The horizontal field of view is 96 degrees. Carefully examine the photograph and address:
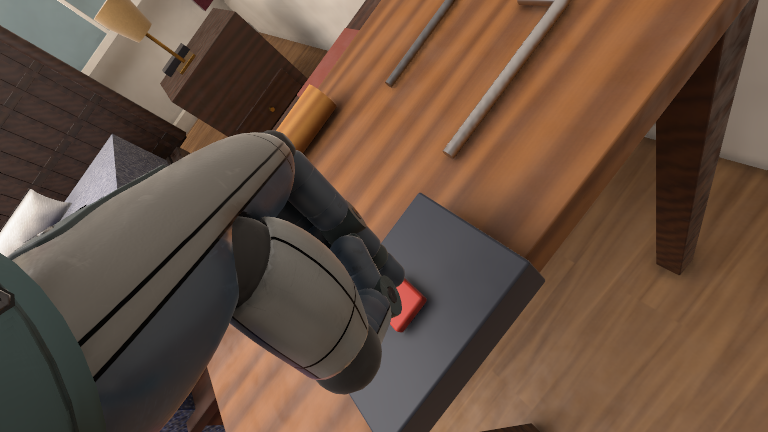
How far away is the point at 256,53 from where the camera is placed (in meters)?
1.917

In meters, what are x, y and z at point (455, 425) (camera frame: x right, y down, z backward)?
(0.196, 0.574, -0.949)

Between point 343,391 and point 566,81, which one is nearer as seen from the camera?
point 343,391

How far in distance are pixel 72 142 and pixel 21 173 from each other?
1.014ft

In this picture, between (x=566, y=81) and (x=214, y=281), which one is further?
(x=566, y=81)

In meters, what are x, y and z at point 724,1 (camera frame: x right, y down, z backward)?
(0.231, -0.145, -0.235)

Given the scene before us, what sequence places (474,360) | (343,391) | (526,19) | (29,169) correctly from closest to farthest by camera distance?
(343,391) → (474,360) → (526,19) → (29,169)

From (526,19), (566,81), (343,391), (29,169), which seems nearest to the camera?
(343,391)

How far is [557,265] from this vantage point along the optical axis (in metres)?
0.960

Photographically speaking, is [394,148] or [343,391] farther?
[394,148]

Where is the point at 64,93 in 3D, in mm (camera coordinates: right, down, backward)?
(-1787, -685, -1938)

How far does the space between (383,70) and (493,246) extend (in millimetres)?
305

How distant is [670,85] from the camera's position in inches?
9.74

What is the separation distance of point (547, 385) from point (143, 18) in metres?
2.281

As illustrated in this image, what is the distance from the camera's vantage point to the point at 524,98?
29.4cm

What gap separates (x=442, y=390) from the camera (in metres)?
0.210

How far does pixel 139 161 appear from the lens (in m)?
1.957

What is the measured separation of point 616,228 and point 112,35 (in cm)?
352.9

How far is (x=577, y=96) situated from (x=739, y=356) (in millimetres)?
804

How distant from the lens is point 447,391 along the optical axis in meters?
0.216

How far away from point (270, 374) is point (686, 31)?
0.437 meters

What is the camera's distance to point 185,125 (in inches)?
128.96

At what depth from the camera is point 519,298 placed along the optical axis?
0.213 meters
